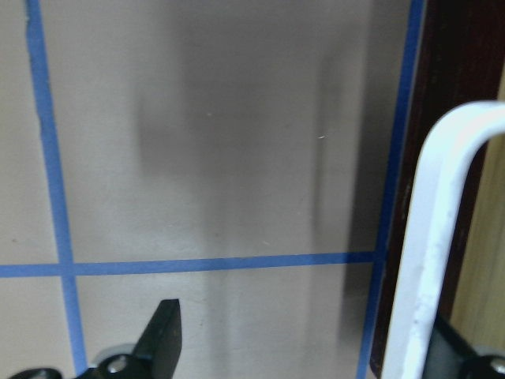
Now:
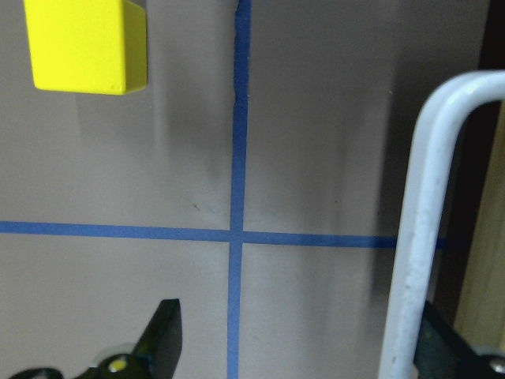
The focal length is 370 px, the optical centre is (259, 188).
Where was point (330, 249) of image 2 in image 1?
[172, 274]
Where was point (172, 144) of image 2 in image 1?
out of view
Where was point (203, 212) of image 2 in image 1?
[24, 246]
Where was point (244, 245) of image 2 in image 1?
[77, 278]
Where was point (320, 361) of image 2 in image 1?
out of view
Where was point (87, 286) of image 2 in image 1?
out of view
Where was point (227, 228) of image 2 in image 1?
[55, 261]
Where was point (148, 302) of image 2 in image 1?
out of view
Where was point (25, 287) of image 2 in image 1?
out of view
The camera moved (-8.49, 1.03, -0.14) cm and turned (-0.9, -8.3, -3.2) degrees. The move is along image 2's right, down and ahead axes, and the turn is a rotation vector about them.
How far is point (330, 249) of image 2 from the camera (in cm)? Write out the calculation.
Match in image 1: (172, 274)
Lens distortion: small
With the camera's turn undone = (172, 274) rotated by (0.9, 8.3, 3.2) degrees = (223, 263)
Parallax in x = 223 - 330 = -107 px
Pixels from centre = 223 - 259 = -36 px
Depth = (focal length * move right - pixels from centre * move ahead) / parallax = (370 * (-8.49) - (-36) * (-0.14)) / (-107) = (-3141.3 - 5.04) / (-107) = -3146.34 / (-107) = 29.4 cm
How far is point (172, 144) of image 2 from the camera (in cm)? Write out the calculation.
Match in image 1: out of view, so can't triangulate
Depth: about 26.3 cm
